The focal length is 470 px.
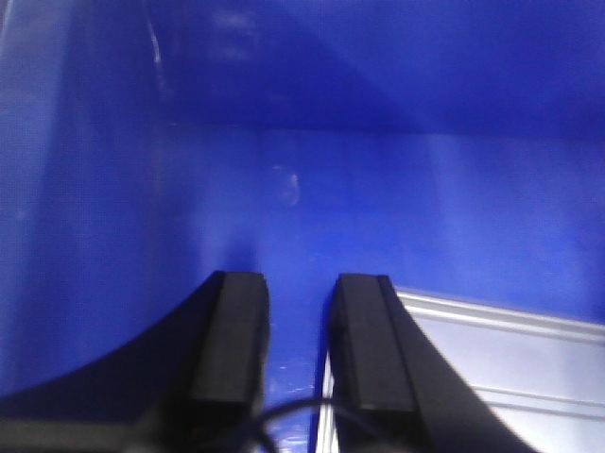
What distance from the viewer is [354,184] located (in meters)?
0.340

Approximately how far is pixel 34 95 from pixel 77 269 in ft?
0.169

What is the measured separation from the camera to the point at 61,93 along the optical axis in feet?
0.455

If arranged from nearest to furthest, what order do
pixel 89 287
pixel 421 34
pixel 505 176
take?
pixel 89 287 → pixel 421 34 → pixel 505 176

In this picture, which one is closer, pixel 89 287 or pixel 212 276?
pixel 212 276

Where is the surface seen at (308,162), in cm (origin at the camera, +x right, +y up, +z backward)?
(1.3, 3.2, -34.3)

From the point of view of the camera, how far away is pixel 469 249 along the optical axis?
1.086 ft

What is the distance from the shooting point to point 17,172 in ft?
0.394

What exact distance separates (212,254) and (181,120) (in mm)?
103

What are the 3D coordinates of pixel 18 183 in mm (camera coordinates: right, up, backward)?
(-69, 6, -119)

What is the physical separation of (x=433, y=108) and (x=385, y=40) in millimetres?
85

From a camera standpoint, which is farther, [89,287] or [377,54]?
[377,54]

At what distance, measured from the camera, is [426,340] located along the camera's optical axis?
8.7cm

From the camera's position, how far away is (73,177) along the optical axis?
14.2 centimetres

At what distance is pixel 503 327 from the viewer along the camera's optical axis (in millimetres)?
303

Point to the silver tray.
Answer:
(492, 378)

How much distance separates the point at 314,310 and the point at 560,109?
23.7 cm

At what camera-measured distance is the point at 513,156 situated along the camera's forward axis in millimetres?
370
